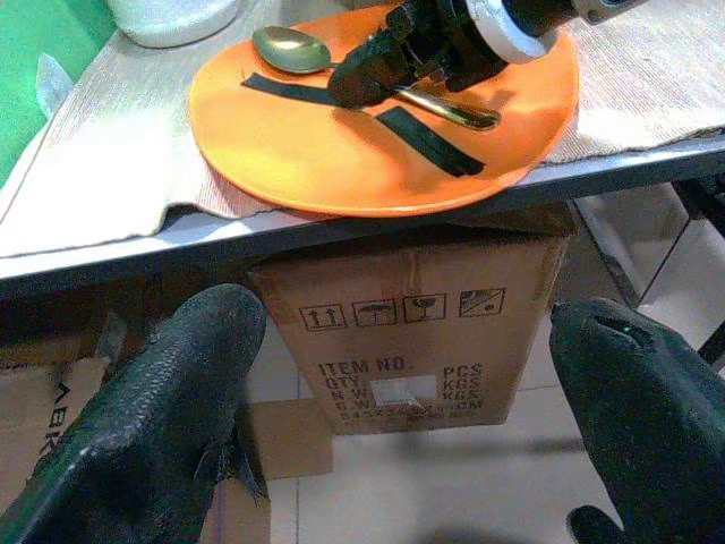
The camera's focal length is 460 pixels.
[request] Point (x=95, y=432) is less than 38 mm from camera, true?
[reply] nope
[request] Seen from the camera, which is farther off, the cardboard box @ (x=408, y=340) or point (x=407, y=127)? Answer in a sentence.
[reply] In this photo, of the cardboard box @ (x=408, y=340) and point (x=407, y=127), the more distant one is the cardboard box @ (x=408, y=340).
[request] Check which of point (x=215, y=444) and point (x=400, y=125) is farther from the camera. Answer in a sentence.
[reply] Comparing point (x=215, y=444) with point (x=400, y=125), the object at greater depth is point (x=400, y=125).
[request] Which is the more distant of point (x=162, y=441) and point (x=471, y=122)? Answer in a sentence.
[reply] Of point (x=162, y=441) and point (x=471, y=122), the one sitting further away is point (x=471, y=122).
